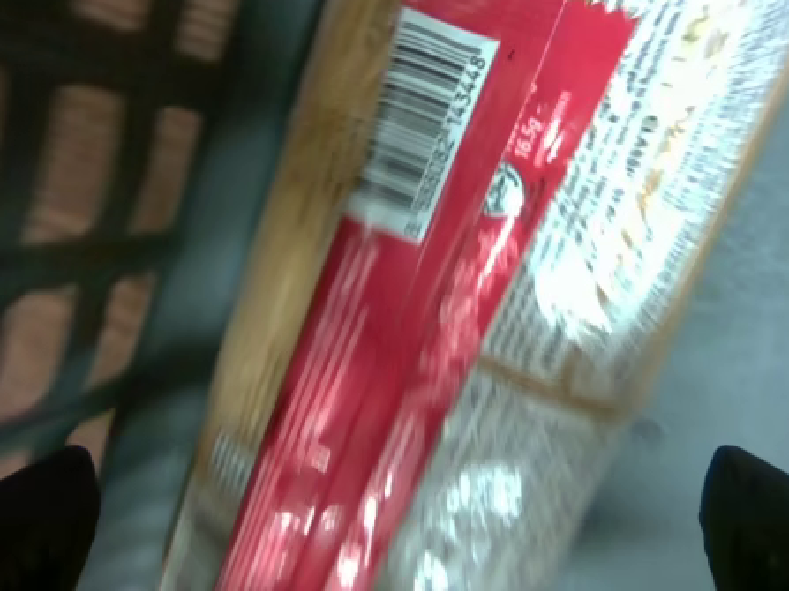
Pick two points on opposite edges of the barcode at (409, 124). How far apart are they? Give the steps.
True size ≈ 1.4 cm
Edges: (378, 113), (458, 142)
Size in pixels = √((458 - 378)² + (142 - 113)²) = 85 px
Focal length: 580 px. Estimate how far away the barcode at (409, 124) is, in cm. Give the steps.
Distance from the camera = focal length · true size / size in pixels = 580 · 1.4 / 85 = 9.6 cm
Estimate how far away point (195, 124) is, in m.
0.116
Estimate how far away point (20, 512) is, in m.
0.077
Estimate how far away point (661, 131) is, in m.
0.089
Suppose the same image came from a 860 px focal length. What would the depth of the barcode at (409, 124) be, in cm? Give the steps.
Distance from the camera = focal length · true size / size in pixels = 860 · 1.4 / 85 = 14.2 cm
